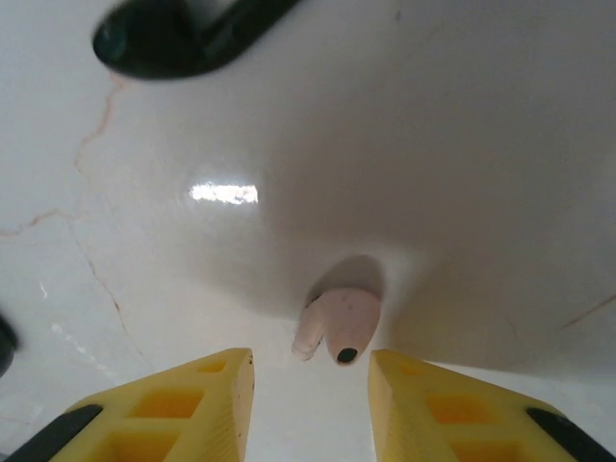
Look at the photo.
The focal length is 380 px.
Input: Checking: how far is the surface at [219, 218] from my camera right now? A rough figure will do.
Output: Roughly 9 cm from the viewpoint.
Input: Checking: how far is the surface at [519, 418] from my camera right now? A rough figure will do.
Output: Roughly 6 cm from the viewpoint.
Input: Checking: how far is the surface at [442, 112] from my camera right now? A rough figure will do.
Output: Roughly 6 cm from the viewpoint.
Input: Checking: how far is the surface at [87, 236] from my camera right now? A rough figure will do.
Output: Roughly 10 cm from the viewpoint.
